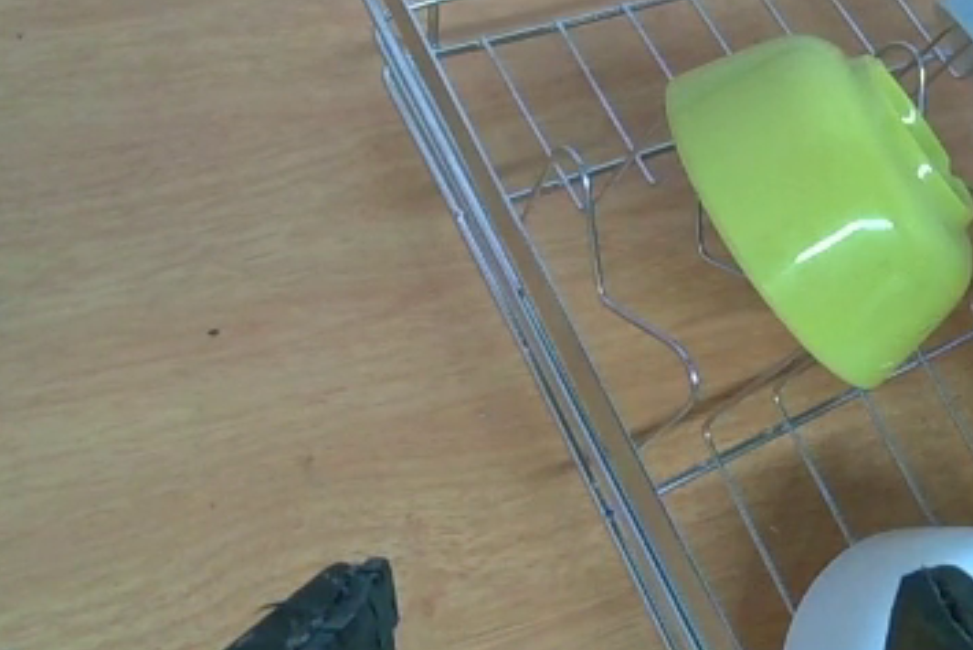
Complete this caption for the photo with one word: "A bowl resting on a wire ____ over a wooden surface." rack
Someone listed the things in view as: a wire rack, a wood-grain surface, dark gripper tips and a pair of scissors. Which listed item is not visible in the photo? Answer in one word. Scissors
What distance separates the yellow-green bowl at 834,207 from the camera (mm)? 285 mm
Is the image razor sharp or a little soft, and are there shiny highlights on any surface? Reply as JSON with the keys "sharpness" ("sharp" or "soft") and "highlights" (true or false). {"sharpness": "soft", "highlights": true}
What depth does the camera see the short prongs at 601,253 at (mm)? 395 mm
